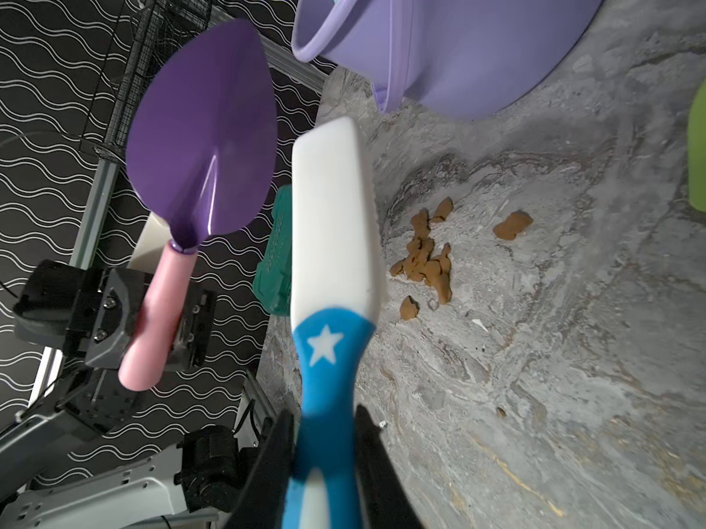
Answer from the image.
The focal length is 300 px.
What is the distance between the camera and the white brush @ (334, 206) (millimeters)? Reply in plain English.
116 mm from the camera.
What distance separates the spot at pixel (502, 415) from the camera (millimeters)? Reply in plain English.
I'd say 227 mm.
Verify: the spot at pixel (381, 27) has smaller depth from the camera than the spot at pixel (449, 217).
yes
